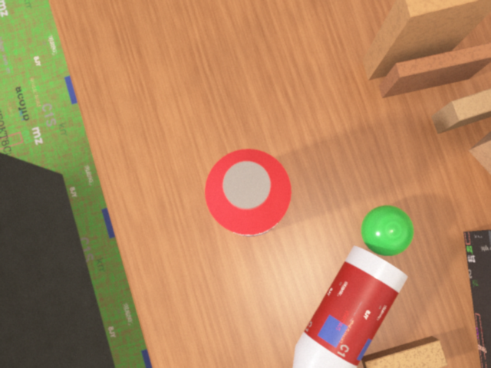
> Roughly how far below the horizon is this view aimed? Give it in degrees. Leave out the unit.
83
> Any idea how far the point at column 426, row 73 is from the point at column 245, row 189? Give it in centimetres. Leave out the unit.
19.5
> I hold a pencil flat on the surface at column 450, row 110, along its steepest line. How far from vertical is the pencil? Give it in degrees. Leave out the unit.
1
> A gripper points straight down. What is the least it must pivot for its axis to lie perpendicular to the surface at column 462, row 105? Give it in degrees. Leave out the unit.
0
